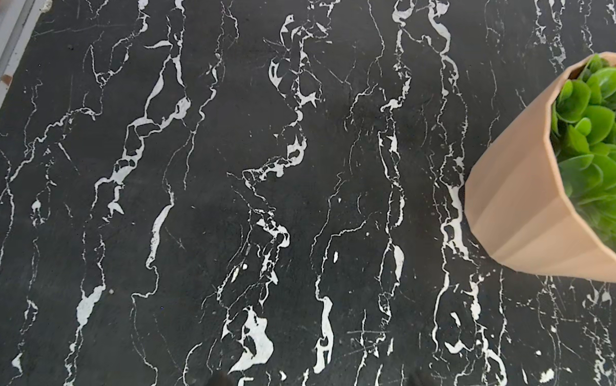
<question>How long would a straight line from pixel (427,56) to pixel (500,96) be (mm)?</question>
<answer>About 82 mm.</answer>
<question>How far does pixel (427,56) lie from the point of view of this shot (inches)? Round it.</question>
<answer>That's 13 in.</answer>
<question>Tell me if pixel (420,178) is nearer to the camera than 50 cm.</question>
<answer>yes</answer>
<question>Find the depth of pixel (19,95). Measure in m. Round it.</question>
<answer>The camera is 0.29 m from pixel (19,95).</answer>
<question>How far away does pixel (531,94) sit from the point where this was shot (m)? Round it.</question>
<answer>Somewhere near 0.34 m.</answer>
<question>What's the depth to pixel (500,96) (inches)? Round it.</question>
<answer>It's roughly 13 in from the lens.</answer>
